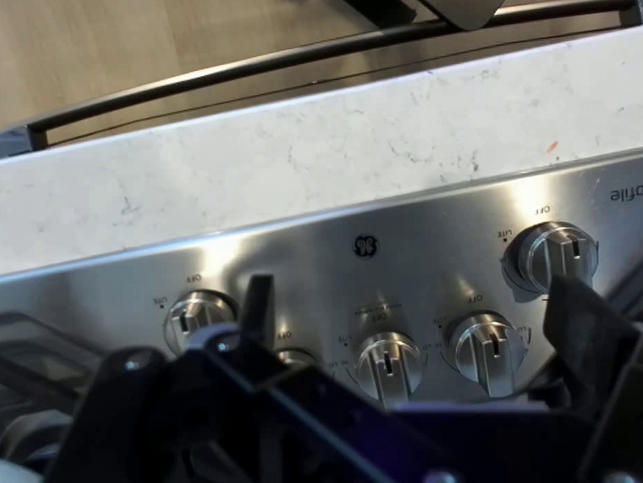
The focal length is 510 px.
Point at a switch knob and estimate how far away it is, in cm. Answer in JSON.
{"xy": [390, 361], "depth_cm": 28.9}
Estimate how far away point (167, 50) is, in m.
1.104
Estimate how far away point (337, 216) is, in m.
0.304
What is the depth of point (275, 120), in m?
0.298
